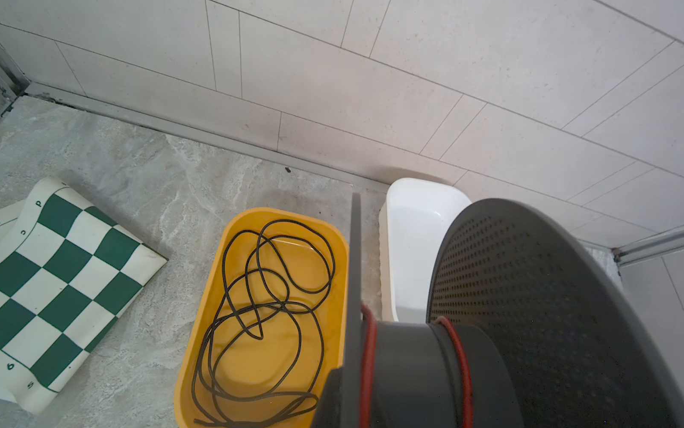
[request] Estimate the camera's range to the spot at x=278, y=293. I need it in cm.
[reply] 39.5 cm
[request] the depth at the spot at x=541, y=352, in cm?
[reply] 8.9 cm
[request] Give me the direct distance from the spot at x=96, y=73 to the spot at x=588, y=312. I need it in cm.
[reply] 59.6 cm
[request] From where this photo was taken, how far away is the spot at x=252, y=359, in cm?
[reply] 35.5 cm
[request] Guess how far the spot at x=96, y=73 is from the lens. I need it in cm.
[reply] 42.9 cm
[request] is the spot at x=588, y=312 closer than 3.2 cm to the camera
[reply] no
